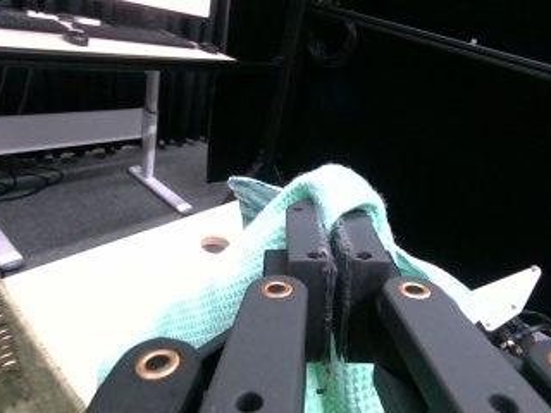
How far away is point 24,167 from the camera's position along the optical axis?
191.1 cm

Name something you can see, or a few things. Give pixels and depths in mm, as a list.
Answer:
- green cloth [329, 193]: 107 mm

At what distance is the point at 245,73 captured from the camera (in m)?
1.531

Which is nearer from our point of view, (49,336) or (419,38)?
(49,336)

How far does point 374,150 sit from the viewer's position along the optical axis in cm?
146.4

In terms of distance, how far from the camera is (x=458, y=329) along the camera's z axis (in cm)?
6.0

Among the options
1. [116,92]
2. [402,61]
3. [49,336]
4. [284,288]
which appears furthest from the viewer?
[116,92]

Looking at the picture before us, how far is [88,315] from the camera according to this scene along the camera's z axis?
430 mm

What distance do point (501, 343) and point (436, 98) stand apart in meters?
1.045

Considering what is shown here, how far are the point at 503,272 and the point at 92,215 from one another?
1.643 m

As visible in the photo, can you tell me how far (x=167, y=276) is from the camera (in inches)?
20.18

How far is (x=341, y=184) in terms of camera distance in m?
0.111

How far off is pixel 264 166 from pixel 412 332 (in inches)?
70.41

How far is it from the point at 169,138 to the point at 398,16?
5.378 ft

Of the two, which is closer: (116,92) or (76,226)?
(76,226)

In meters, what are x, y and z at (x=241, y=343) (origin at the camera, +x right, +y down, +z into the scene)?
(-0.005, 0.021, 0.058)

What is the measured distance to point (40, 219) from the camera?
1592mm

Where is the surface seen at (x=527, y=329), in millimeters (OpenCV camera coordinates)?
(264, 129, 378)
